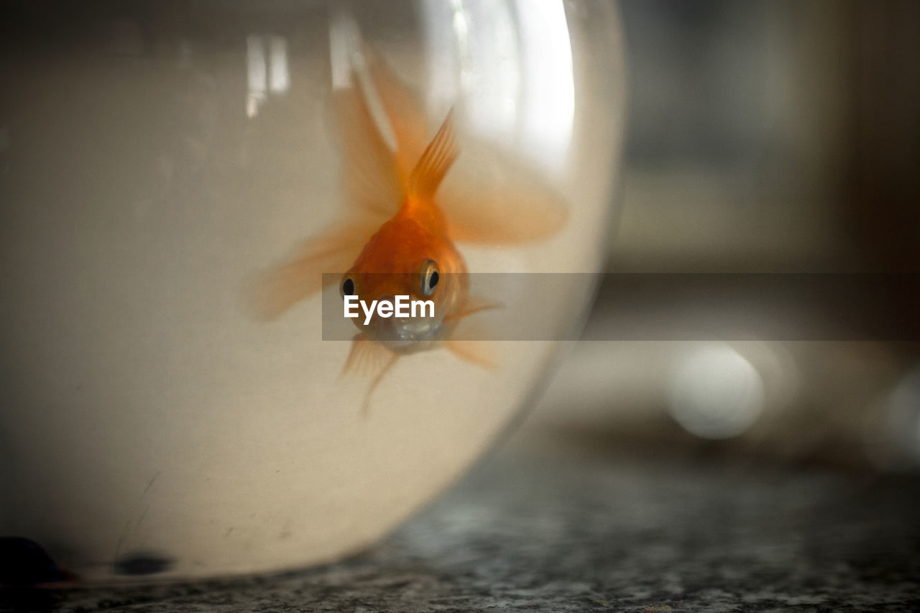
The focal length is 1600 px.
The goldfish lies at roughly 27 cm from the camera.
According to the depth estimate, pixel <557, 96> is 28 cm from the camera.
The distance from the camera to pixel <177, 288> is 26 cm.
